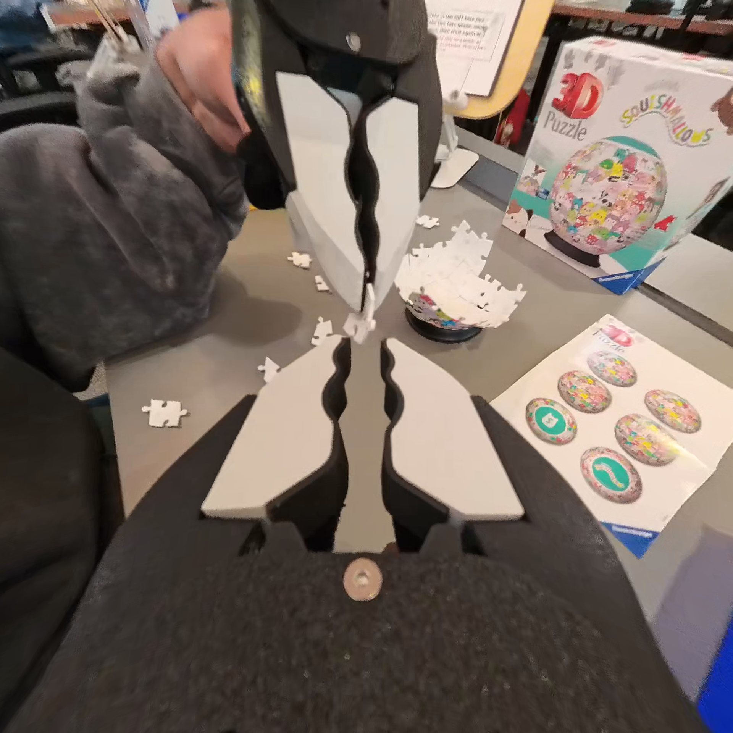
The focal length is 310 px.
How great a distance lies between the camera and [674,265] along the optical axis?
407 millimetres

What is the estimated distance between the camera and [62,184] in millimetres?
237

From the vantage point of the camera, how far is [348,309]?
0.367m

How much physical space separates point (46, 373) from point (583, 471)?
0.513 m

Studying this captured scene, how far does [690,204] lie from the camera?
287mm

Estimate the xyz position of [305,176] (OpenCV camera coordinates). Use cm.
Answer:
(-2.4, -7.5, 12.2)

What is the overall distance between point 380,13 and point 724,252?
56.9 centimetres

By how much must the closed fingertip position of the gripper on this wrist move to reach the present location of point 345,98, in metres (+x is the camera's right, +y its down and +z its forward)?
(-0.009, -0.117, 0.003)

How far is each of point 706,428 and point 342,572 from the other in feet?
1.253

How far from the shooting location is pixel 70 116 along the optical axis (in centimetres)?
75.0

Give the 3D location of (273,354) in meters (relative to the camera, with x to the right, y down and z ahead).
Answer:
(-0.099, -0.013, 0.330)

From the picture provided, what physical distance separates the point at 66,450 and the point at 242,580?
31.2 cm

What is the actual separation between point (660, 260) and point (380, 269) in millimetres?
398

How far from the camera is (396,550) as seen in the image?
22.5 cm

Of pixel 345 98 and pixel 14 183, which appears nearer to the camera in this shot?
pixel 345 98

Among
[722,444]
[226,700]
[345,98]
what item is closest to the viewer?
[226,700]

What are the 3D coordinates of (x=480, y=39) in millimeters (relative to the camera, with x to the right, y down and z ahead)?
(147, -421, 397)

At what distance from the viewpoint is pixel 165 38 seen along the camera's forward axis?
0.580 feet

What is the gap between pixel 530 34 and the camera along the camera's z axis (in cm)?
37.8

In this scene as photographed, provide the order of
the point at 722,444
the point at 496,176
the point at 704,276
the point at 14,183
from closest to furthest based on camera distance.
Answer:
the point at 14,183 → the point at 722,444 → the point at 704,276 → the point at 496,176

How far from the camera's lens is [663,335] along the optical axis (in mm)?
339

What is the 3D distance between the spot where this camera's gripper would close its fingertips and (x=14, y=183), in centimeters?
30.5

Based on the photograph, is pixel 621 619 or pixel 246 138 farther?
pixel 246 138

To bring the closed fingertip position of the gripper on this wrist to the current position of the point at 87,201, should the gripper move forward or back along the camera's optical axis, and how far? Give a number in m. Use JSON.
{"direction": "forward", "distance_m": 0.097}

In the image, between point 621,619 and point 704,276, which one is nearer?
point 621,619

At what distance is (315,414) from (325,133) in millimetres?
113

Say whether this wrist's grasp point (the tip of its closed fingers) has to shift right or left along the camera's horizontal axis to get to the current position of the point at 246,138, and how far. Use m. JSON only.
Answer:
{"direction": "left", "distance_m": 0.051}
